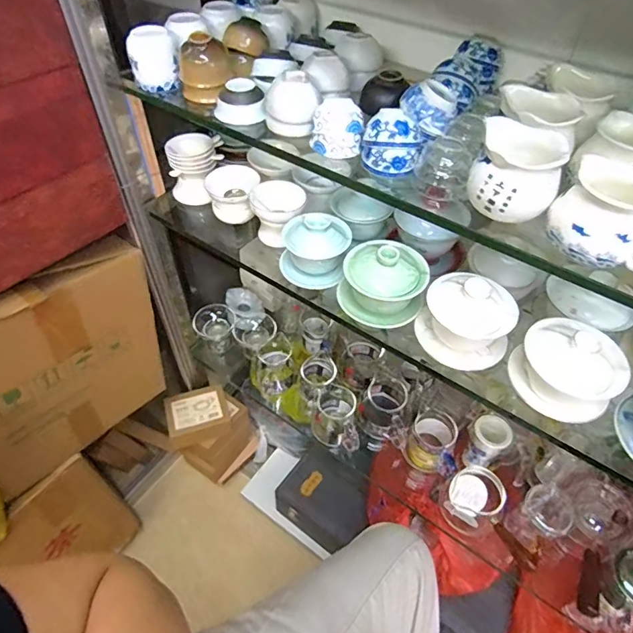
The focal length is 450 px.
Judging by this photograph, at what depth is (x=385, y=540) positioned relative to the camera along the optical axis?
627mm

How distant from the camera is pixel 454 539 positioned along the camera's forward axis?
767 millimetres

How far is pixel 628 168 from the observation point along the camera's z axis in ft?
1.185

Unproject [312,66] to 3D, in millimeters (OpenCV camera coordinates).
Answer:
(-4, -285, 509)

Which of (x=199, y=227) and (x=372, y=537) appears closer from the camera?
(x=372, y=537)

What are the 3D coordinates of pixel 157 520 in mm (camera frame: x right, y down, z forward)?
(-386, 496, 1119)

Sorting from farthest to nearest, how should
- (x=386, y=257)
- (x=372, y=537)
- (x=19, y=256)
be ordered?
(x=372, y=537) > (x=19, y=256) > (x=386, y=257)

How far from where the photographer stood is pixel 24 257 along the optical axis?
0.563 meters

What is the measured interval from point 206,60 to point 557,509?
790mm

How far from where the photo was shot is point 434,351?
0.511m

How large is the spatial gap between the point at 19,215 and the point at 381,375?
0.631 m

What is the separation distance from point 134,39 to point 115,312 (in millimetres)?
391

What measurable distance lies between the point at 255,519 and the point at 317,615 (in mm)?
625

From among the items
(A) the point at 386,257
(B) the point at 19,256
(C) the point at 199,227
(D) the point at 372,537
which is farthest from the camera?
(C) the point at 199,227

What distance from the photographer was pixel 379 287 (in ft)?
1.665

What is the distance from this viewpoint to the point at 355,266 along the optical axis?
1.703 ft

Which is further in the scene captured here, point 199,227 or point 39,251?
point 199,227

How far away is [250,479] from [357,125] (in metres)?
0.944

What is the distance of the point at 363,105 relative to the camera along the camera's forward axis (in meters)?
0.539

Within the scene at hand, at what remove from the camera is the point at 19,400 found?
2.121ft

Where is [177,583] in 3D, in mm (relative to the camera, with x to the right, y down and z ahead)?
(-310, 594, 1030)

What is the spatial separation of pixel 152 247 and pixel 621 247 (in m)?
0.655

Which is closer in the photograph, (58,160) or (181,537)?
(58,160)
